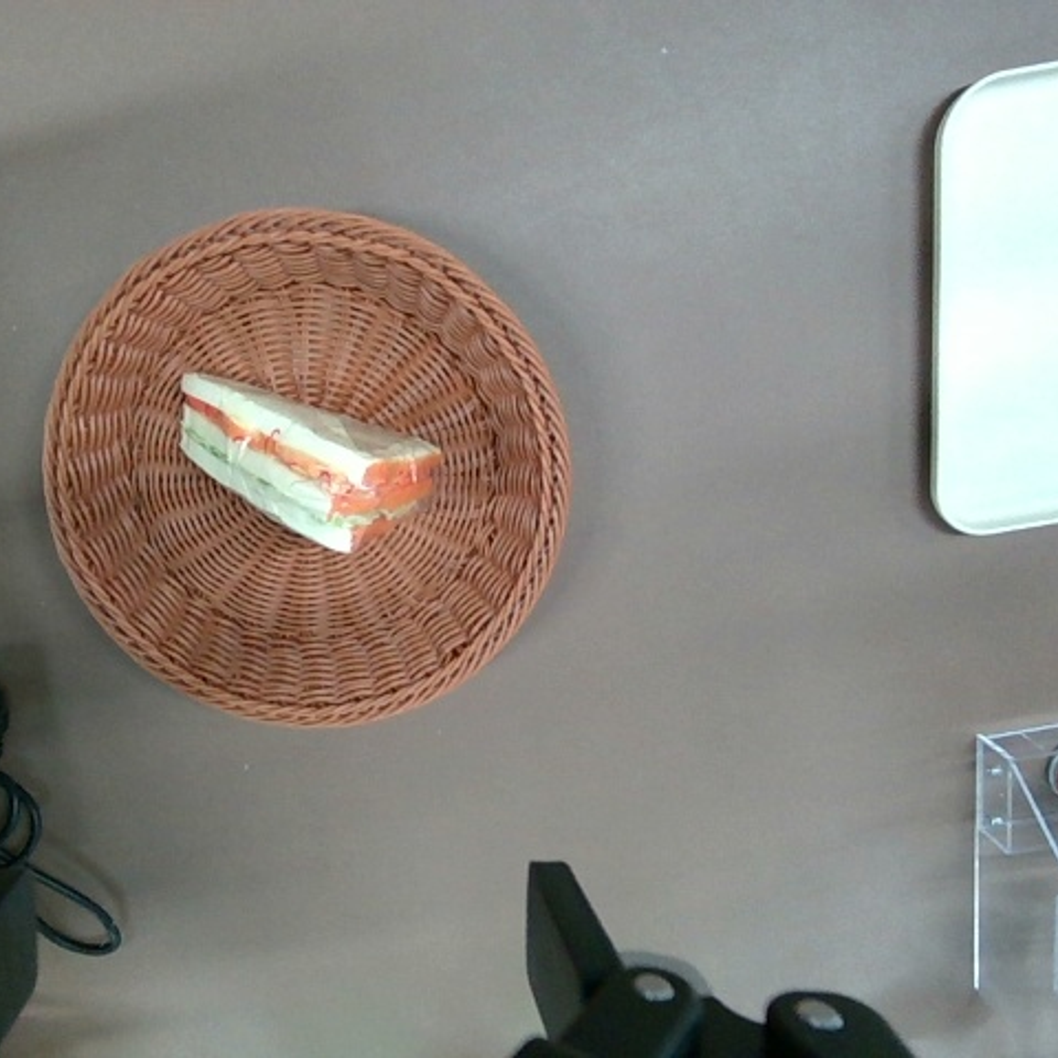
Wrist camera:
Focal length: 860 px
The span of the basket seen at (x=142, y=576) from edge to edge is 292 mm.
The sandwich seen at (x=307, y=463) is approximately 65 mm in width.
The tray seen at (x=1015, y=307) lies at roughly 508 mm from the camera.
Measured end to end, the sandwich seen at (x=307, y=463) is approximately 142 mm.
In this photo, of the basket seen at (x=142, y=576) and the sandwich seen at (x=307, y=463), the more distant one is the basket.
